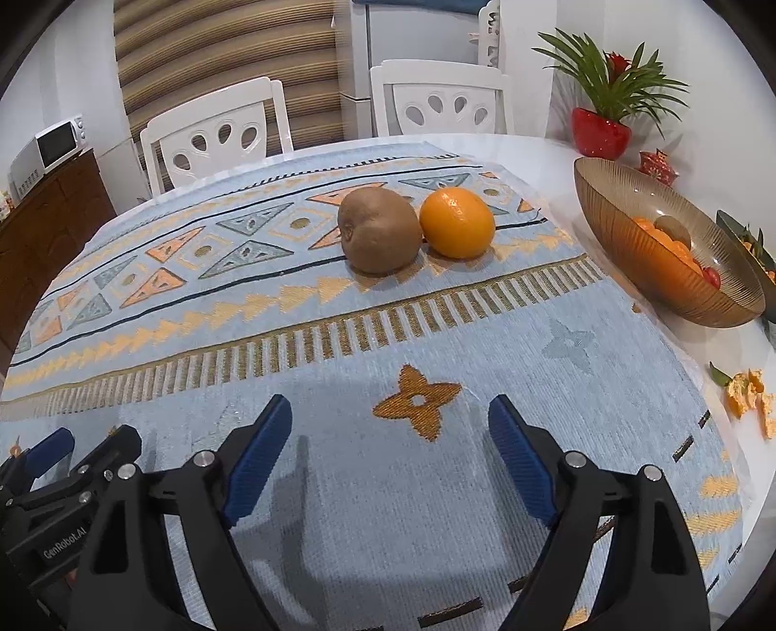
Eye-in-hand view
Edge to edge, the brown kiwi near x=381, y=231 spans 0.053 m.
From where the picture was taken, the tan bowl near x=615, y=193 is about 0.273 m away.
